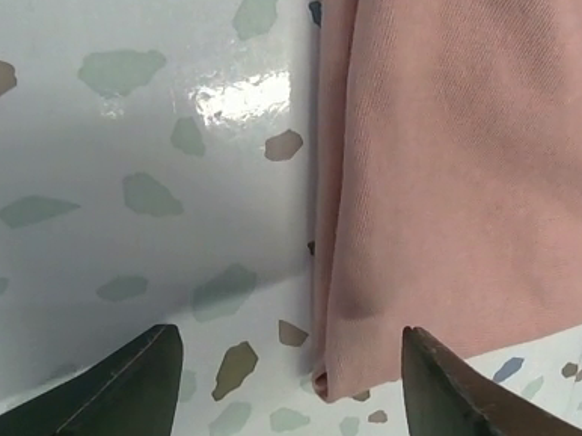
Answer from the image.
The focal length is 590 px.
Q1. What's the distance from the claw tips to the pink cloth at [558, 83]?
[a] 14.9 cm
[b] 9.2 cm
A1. b

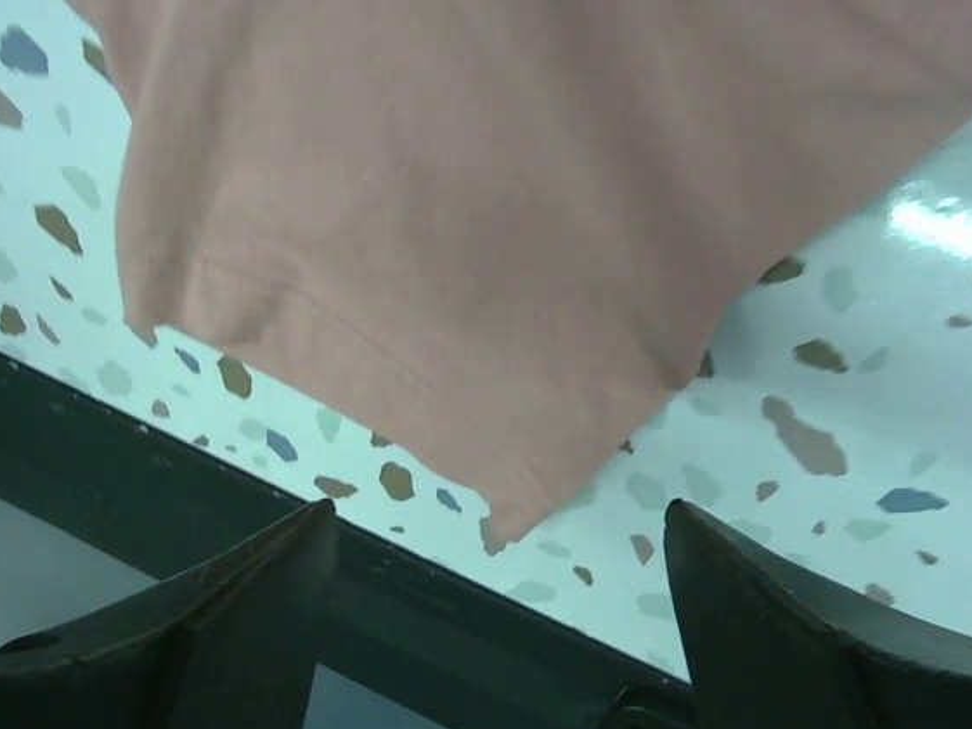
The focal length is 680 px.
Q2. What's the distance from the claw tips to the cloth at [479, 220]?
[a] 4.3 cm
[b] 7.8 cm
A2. b

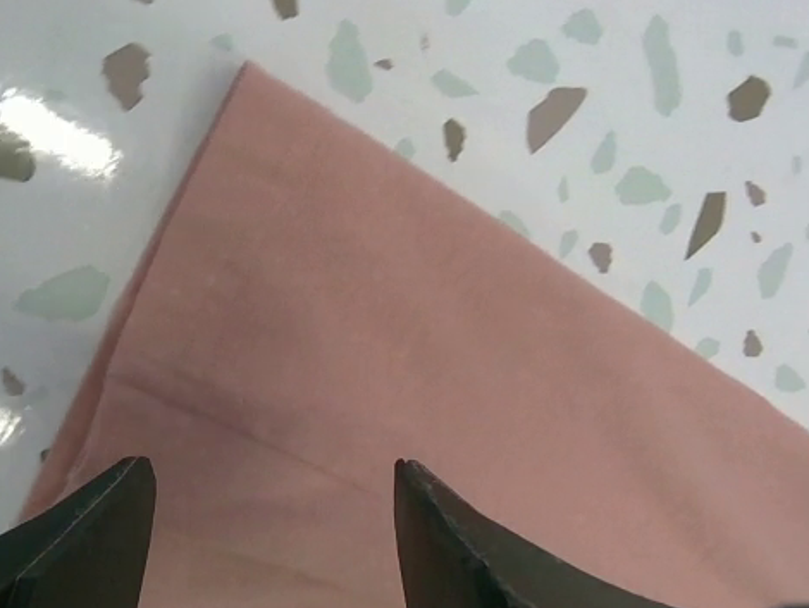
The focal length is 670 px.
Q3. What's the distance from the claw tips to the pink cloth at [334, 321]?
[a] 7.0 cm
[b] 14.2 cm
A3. a

